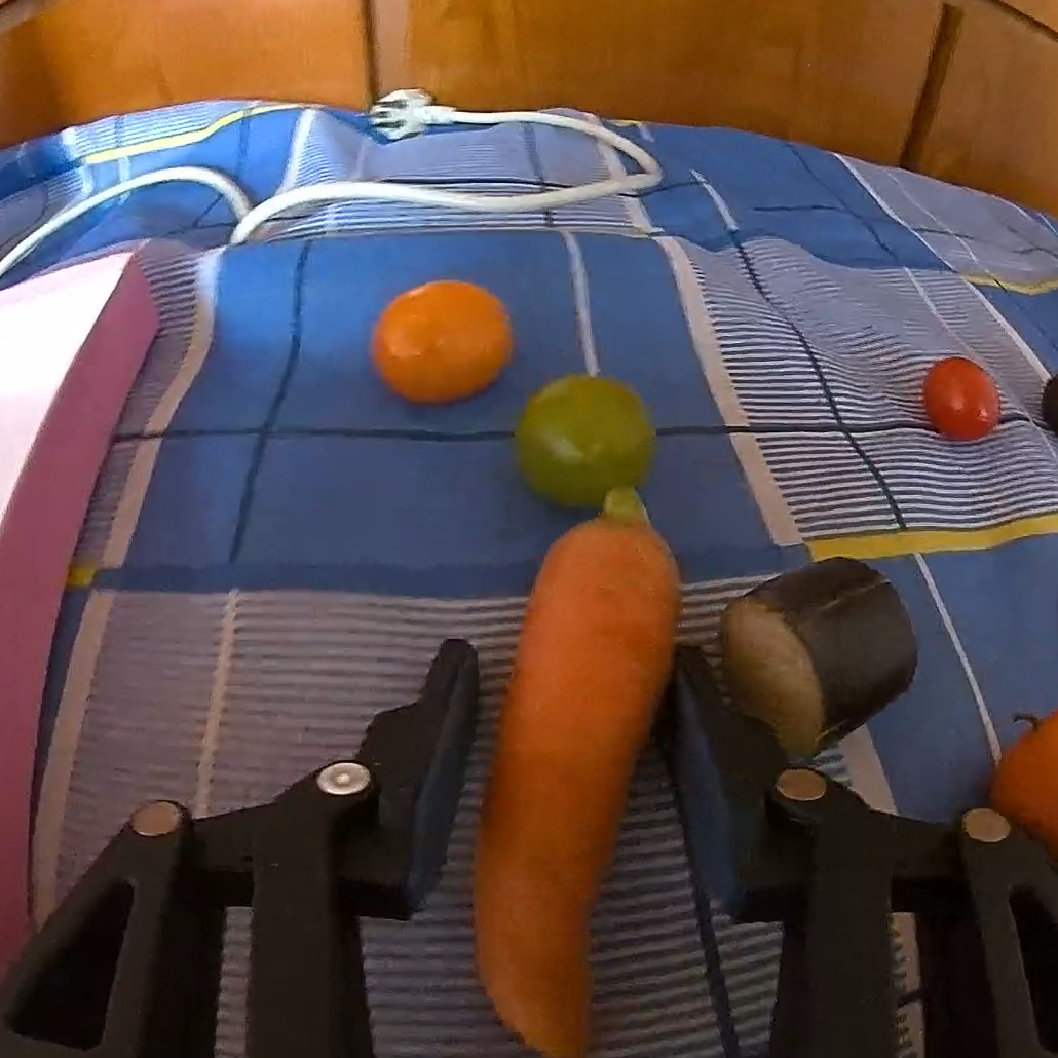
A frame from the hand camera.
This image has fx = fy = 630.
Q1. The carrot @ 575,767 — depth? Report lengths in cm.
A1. Approximately 9.3 centimeters

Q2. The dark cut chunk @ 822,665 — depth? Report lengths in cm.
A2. Approximately 9.7 centimeters

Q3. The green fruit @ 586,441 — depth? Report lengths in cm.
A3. Approximately 13.7 centimeters

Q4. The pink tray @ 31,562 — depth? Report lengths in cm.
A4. Approximately 10.2 centimeters

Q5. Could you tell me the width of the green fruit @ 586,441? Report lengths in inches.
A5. Approximately 1.3 inches

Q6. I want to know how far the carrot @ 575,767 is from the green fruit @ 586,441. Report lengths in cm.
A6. Approximately 7.1 centimeters

